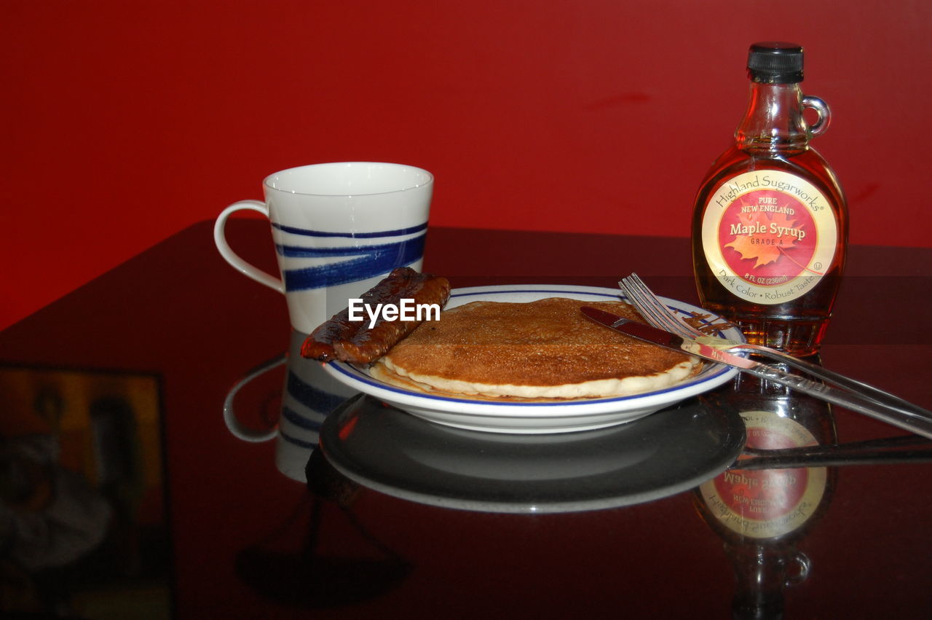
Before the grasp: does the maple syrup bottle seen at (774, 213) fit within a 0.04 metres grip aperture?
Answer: no
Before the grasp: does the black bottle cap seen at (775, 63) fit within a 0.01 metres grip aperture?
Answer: no
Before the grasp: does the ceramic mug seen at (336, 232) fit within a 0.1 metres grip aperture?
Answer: yes
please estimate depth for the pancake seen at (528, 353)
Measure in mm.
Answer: about 671 millimetres
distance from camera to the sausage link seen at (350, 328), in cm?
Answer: about 68.2 centimetres
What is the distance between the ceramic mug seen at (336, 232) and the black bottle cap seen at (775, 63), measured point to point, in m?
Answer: about 0.252 metres
